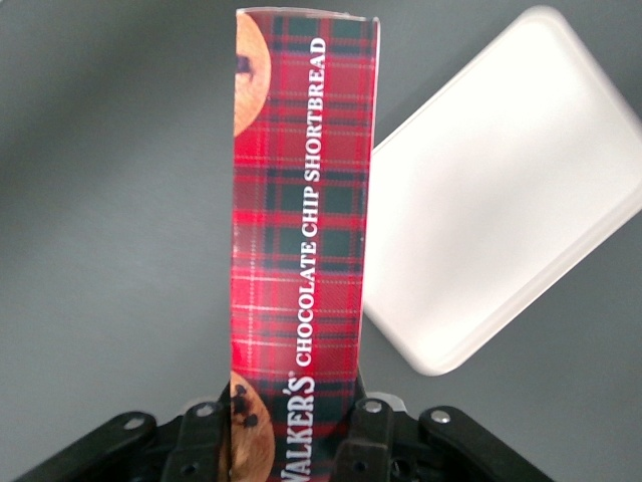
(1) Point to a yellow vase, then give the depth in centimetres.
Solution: can't see any yellow vase
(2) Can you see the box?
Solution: yes
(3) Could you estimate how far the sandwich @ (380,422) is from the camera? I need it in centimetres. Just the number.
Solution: sandwich not found
